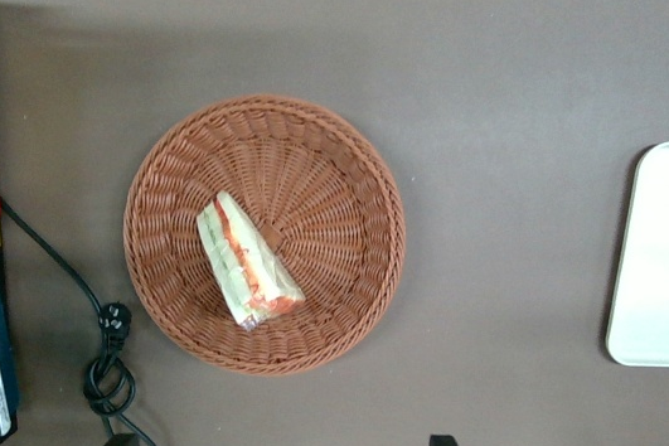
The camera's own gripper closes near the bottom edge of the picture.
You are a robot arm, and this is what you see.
Estimate depth: the basket at [314, 185].
Answer:
It's about 21.1 inches away.
How much up-down offset separates the basket at [314, 185] from the TCP's approach line in the tool frame?
Answer:
Shift 3.9 inches up to line up.
